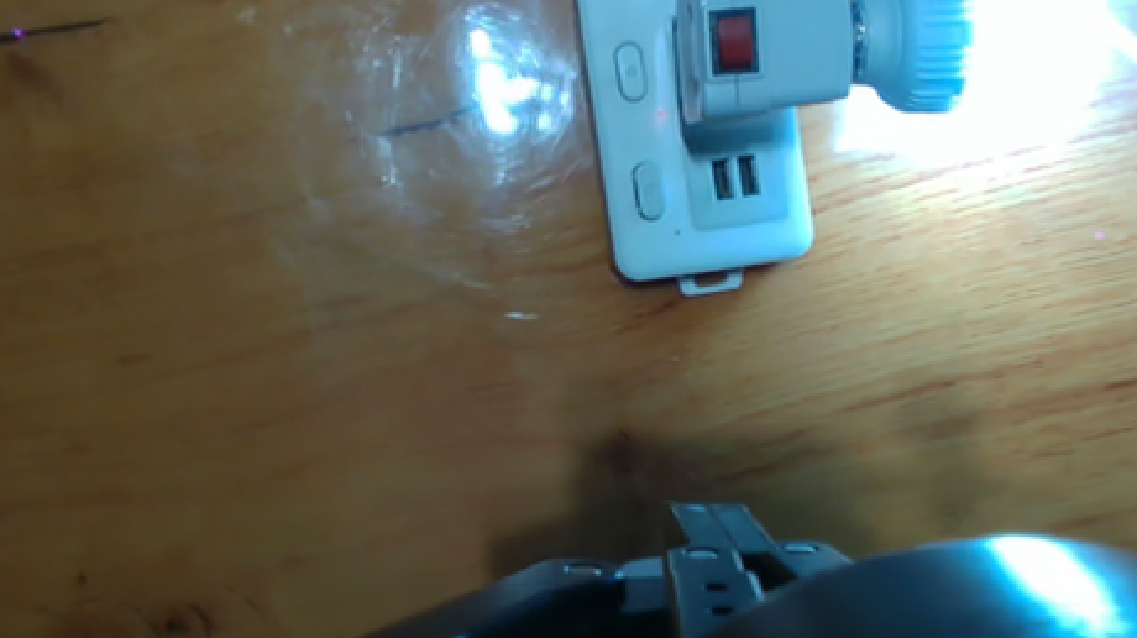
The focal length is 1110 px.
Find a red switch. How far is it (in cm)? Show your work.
Position in the image: (730, 23)
Opposite edges: (733, 10), (736, 72)
Size in the image = √((736 - 733)² + (72 - 10)²) = 62 px
True size ≈ 1.8 cm
Depth = focal length · true size / size in the image = 1110 · 1.8 / 62 = 32.2 cm
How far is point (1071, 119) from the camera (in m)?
0.419
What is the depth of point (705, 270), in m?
0.396
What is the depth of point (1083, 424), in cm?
42.3
